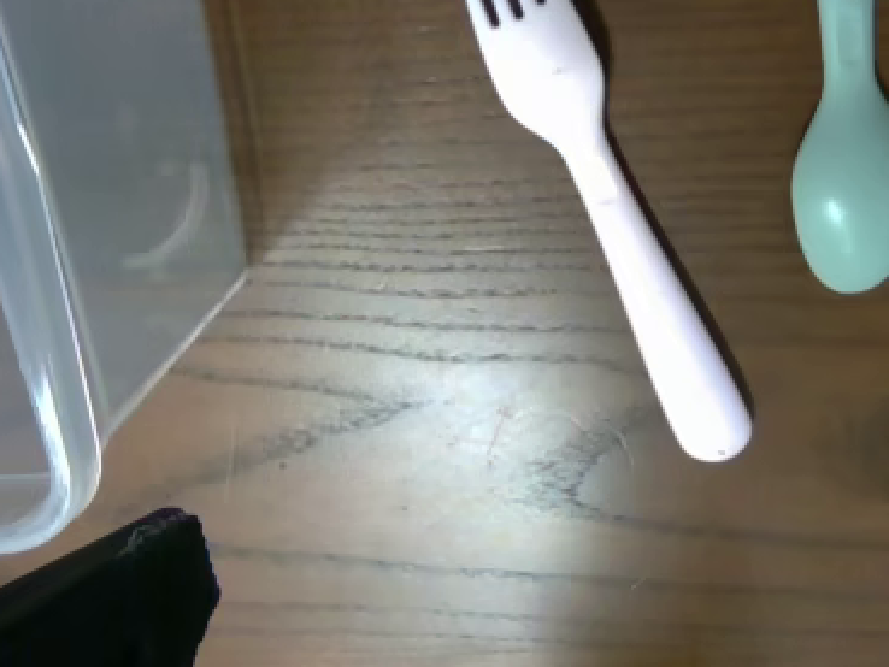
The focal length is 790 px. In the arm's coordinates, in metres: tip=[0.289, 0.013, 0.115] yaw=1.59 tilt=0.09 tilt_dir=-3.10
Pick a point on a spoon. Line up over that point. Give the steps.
Spoon: pixel (856, 181)
Spot straight below the gripper: (567, 268)
Error right in the image ~ 0.073 m
Error up in the image ~ 0.027 m
Image right, in the arm's axes = (cos(yaw), sin(yaw)) = (cos(1.59), sin(1.59)) = (-0.019, 1.000)
Image up, in the arm's axes = (-sin(yaw), cos(yaw)) = (-1.000, -0.019)
Move = error right * image right + error up * image up = 0.073 * (-0.019, 1.000) + 0.027 * (-1.000, -0.019) = (-0.028, 0.072) m
New position = tip + move = (0.289, 0.013) + (-0.028, 0.072) = (0.261, 0.085) m
Length of the move = sqrt((-0.028)**2 + 0.072**2) = 0.077 m
Lined up before moving (within 0.02 m)? 0.077 >= 0.02, so no
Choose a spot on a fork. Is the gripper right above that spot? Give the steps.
Fork: pixel (536, 46)
Spot straight below the gripper: (567, 268)
Error right in the image ~ -0.007 m
Error up in the image ~ 0.059 m
Image right, in the arm's axes = (cos(yaw), sin(yaw)) = (cos(1.59), sin(1.59)) = (-0.019, 1.000)
Image up, in the arm's axes = (-sin(yaw), cos(yaw)) = (-1.000, -0.019)
Move = error right * image right + error up * image up = -0.007 * (-0.019, 1.000) + 0.059 * (-1.000, -0.019) = (-0.059, -0.008) m
New position = tip + move = (0.289, 0.013) + (-0.059, -0.008) = (0.230, 0.005) m
Length of the move = sqrt((-0.059)**2 + (-0.008)**2) = 0.060 m
Lined up (within 0.02 m)? 0.060 >= 0.02, so no
